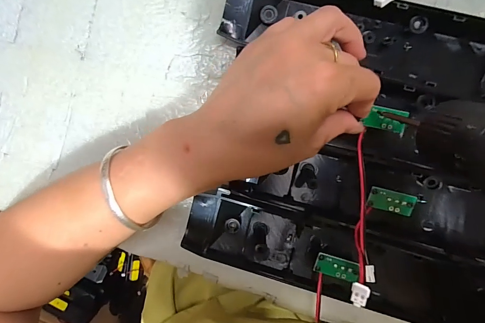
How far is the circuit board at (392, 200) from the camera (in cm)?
20.5
